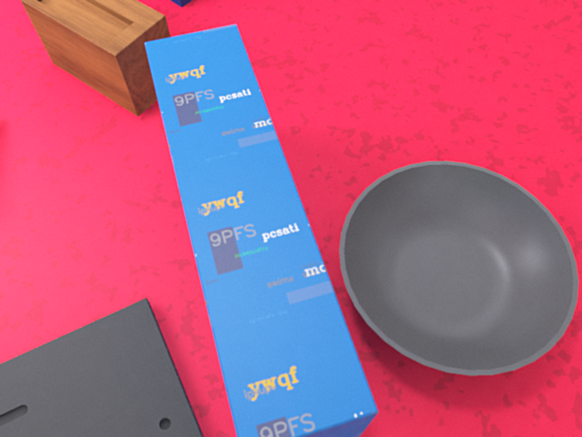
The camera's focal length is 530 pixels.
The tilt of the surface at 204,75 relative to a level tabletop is 0 degrees.
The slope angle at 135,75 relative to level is 90 degrees.
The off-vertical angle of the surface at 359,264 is 42 degrees.
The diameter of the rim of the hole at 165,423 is 7 millimetres.
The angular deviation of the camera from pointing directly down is 30 degrees.
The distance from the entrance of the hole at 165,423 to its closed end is 4 millimetres.
